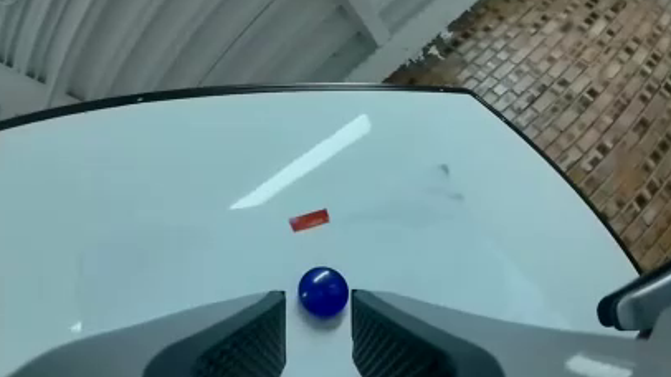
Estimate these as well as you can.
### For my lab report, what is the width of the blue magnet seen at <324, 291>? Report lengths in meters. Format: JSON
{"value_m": 0.028}

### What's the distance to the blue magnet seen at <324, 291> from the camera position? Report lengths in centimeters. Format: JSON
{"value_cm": 12.7}

